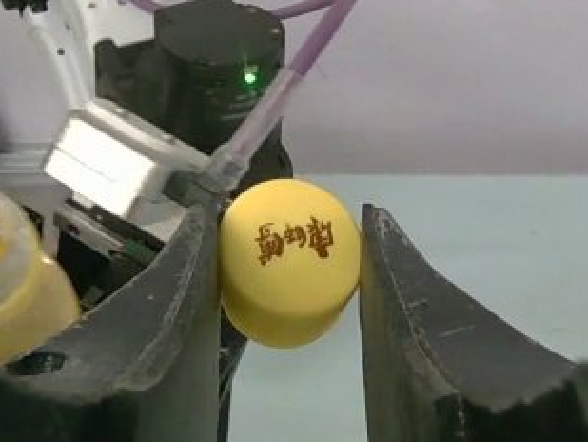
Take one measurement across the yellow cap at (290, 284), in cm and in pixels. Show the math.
Physical size ≈ 2.8 cm
Edges: (290, 180), (290, 345)
Apparent size = 345 - 180 = 165 px
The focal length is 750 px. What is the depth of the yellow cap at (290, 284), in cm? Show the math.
Depth = focal length · physical size / apparent size = 750 · 2.8 / 165 = 12.7 cm
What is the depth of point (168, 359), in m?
0.077
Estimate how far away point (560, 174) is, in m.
0.932
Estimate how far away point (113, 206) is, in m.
0.244
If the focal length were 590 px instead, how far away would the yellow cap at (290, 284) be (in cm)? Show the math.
Depth = focal length · physical size / apparent size = 590 · 2.8 / 165 = 10.0 cm
